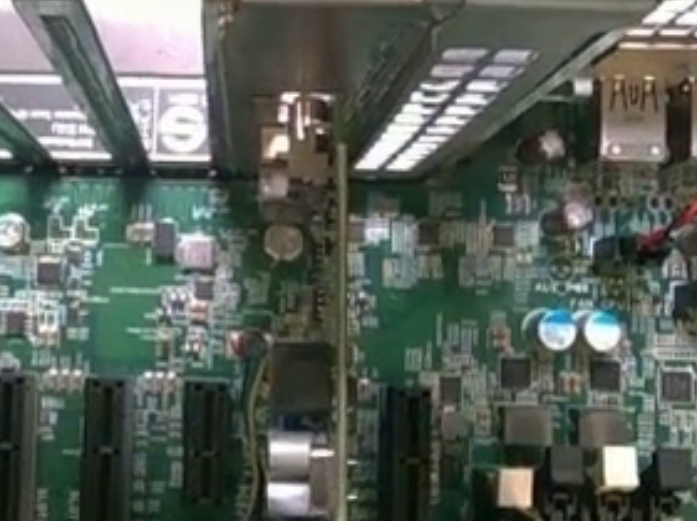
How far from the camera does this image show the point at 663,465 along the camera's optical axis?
197 millimetres

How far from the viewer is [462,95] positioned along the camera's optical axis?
14.1cm

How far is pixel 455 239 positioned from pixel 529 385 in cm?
3.4

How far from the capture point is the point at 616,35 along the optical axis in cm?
11.5

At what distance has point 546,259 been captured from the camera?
217mm

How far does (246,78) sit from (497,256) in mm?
97

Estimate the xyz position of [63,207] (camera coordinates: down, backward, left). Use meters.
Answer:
(-0.012, -0.205, 0.062)

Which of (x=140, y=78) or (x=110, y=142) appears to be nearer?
(x=110, y=142)

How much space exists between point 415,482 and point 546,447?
0.091 ft

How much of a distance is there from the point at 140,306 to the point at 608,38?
0.398 ft

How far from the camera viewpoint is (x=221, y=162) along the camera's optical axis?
197 mm

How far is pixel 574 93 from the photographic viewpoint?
0.192 metres

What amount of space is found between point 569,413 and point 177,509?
0.279 feet

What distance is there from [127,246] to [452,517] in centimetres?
8.9

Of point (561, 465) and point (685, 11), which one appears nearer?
point (685, 11)

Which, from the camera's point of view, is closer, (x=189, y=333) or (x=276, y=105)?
(x=276, y=105)

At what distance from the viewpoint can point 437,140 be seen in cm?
17.1

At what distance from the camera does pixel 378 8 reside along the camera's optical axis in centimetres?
10.5

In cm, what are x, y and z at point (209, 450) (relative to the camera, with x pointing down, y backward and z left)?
(3.9, -20.1, 2.9)

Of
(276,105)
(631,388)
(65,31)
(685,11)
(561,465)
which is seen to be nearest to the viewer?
(65,31)

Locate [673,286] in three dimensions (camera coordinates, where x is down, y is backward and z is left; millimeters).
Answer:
(5, -219, -68)

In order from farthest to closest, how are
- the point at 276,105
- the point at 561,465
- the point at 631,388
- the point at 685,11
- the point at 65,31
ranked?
the point at 631,388
the point at 561,465
the point at 685,11
the point at 276,105
the point at 65,31

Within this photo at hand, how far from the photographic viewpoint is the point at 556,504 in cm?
20.2
